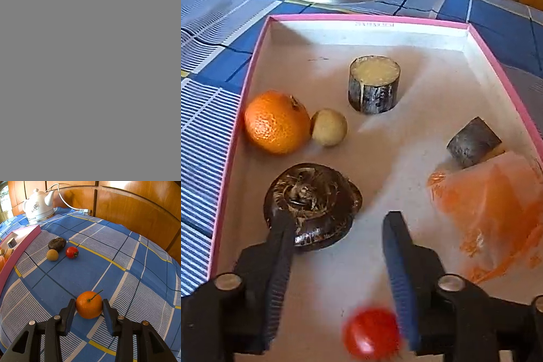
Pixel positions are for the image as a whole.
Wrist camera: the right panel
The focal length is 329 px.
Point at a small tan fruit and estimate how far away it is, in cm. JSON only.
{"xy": [329, 127], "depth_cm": 19.7}
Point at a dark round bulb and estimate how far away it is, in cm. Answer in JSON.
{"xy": [313, 204], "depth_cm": 15.4}
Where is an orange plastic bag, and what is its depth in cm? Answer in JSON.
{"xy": [499, 210], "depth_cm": 13.2}
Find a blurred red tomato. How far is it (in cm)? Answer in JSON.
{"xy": [371, 333], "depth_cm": 11.8}
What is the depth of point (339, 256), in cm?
16.2
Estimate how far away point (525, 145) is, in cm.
19.6
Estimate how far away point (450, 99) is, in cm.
24.7
